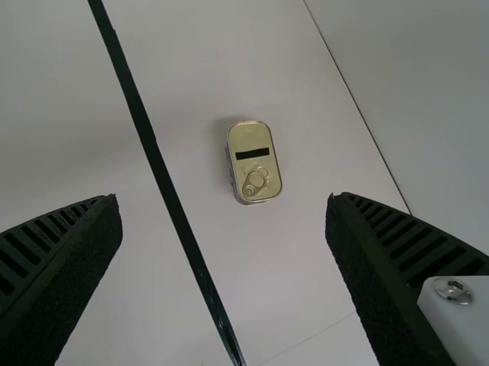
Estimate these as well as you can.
**Question:** What's the grasp width for the tin?
**Answer:** A grasp on the tin requires a jaw opening of about 59 mm.

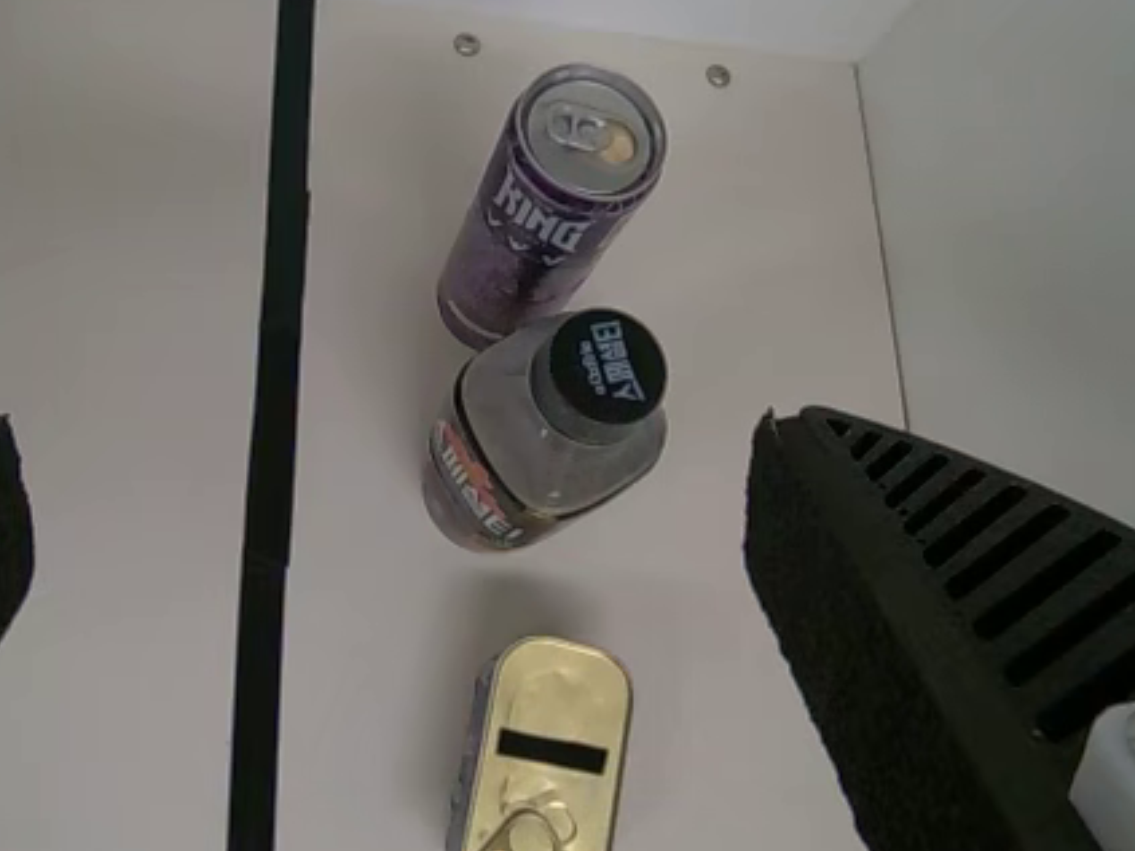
**Question:** What's the grasp width for the purple can?
**Answer:** A grasp on the purple can requires a jaw opening of about 54 mm.

